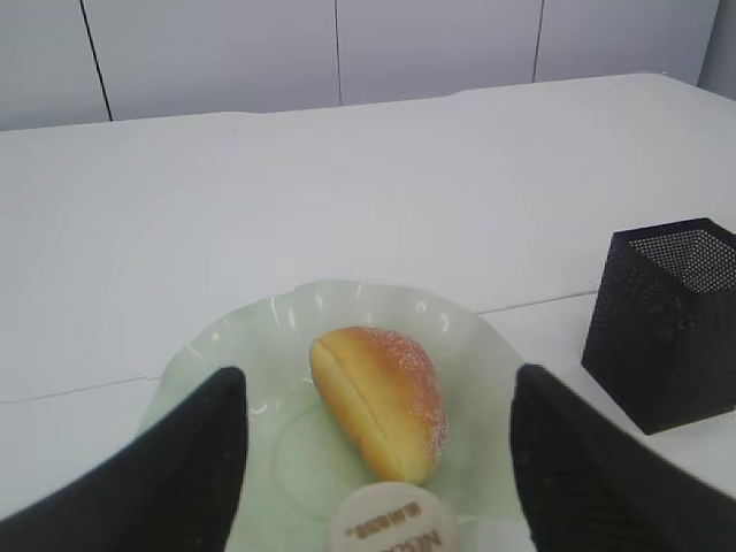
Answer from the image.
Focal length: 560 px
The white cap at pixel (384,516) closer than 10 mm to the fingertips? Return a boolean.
false
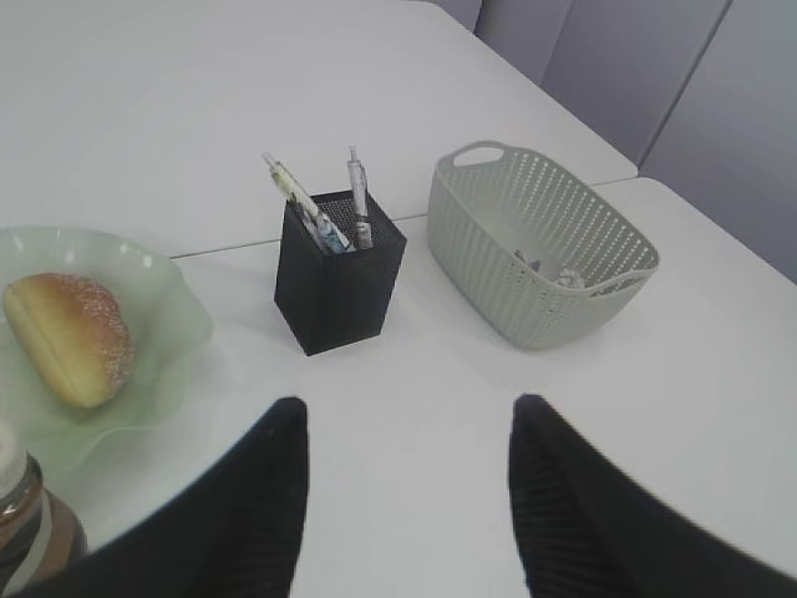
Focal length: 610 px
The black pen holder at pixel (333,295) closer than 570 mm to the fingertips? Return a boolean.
true
